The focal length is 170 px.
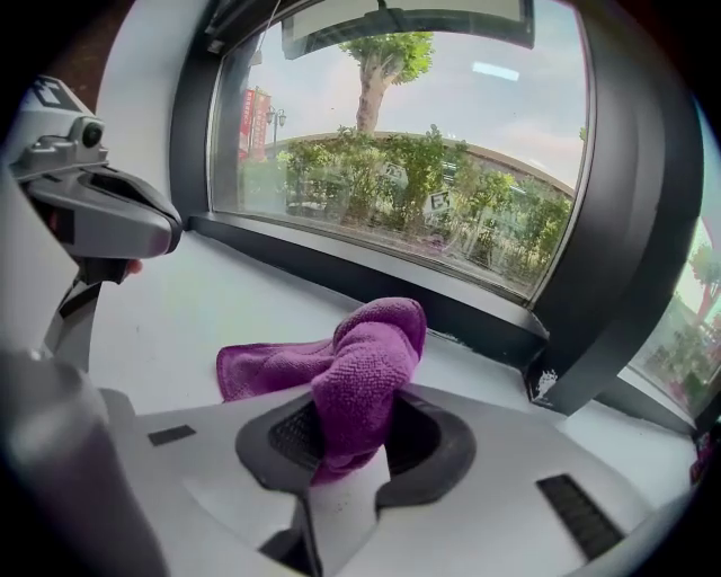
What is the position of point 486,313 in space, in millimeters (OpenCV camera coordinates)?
(125, 21, 144)

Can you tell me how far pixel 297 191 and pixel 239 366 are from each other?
0.31 meters

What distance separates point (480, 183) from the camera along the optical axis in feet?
0.54

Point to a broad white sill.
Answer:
(190,316)

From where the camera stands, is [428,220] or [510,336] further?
[428,220]

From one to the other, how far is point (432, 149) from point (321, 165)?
0.584 ft

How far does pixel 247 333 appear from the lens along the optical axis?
15.3 cm

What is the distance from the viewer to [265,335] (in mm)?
155

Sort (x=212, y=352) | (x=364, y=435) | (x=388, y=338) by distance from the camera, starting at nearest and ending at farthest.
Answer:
(x=364, y=435), (x=388, y=338), (x=212, y=352)

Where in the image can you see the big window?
(394, 169)

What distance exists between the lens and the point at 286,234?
0.25m

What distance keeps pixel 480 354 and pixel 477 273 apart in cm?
11.0

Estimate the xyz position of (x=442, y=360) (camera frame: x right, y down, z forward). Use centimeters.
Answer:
(8.4, 6.8, 15.4)

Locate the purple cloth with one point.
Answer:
(371, 349)

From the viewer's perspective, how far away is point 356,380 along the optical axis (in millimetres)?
70

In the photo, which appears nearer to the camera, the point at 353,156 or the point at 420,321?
the point at 420,321

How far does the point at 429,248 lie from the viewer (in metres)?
0.23

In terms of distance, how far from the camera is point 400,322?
107 mm

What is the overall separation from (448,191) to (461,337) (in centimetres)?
18.2

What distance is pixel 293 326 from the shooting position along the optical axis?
0.559 ft
